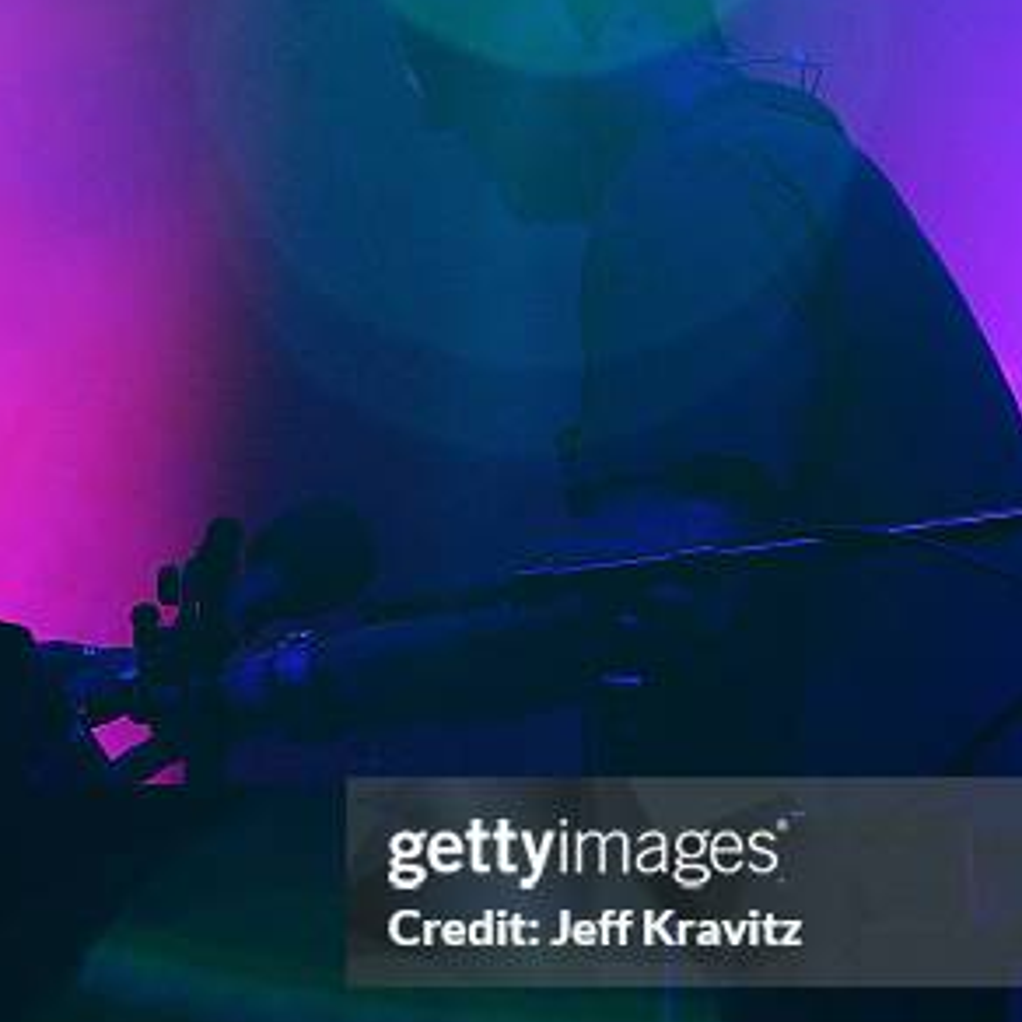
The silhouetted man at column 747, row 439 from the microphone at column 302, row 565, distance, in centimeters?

That's roughly 27 centimetres.

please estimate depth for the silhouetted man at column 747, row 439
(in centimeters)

Its depth is about 177 centimetres.

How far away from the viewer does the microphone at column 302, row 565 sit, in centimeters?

Roughly 178 centimetres from the viewpoint.

